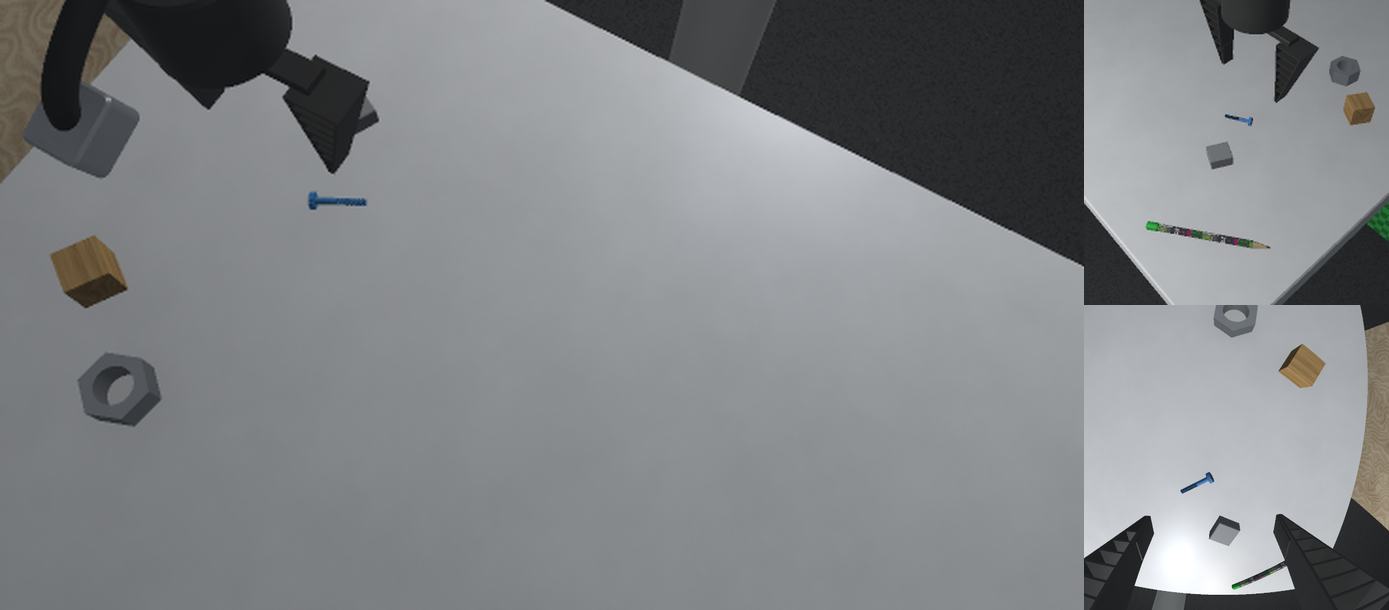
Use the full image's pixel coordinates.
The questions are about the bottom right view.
**how far left right up down to get on the pencil**
68 mm to the right, 159 mm down

**The distance from the gripper fingertips to the bolt is what?**
80 mm

**Fingertip proximity: the block at [1224, 531] or the nut?**
The block

**How much farther forward along the approach axis is the pencil than the fingertips?**
78 mm

